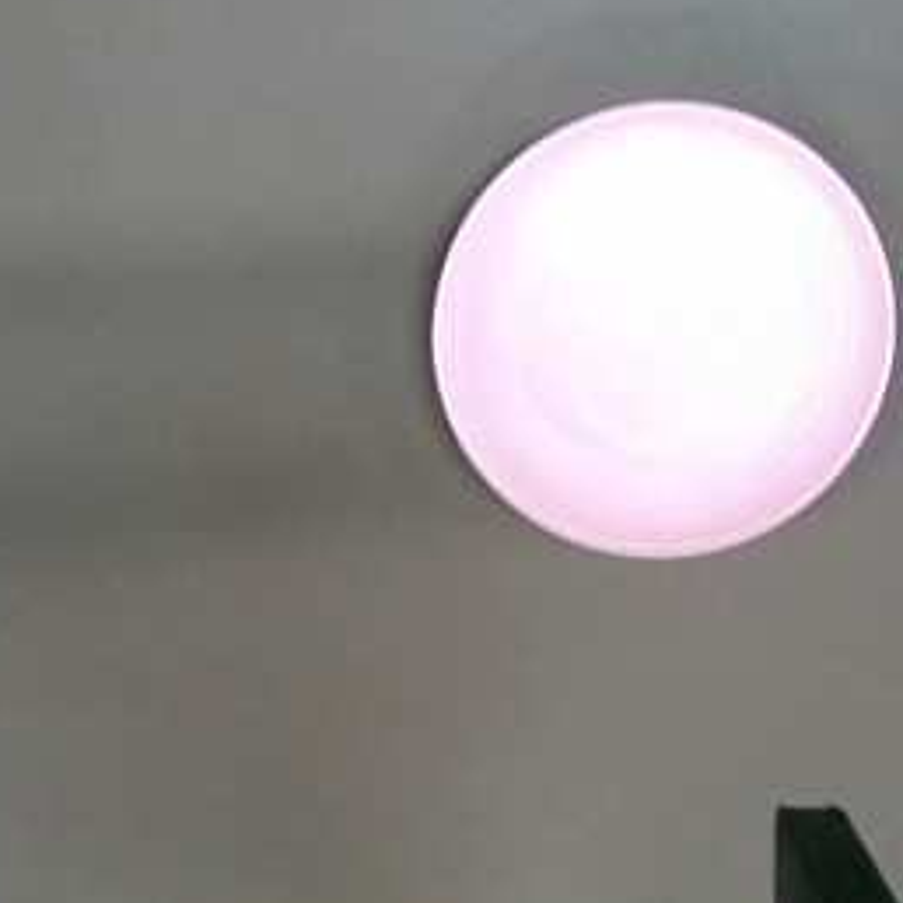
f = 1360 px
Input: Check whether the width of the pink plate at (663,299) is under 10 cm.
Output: no
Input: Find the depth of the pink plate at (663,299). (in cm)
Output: It's 59.6 cm away.
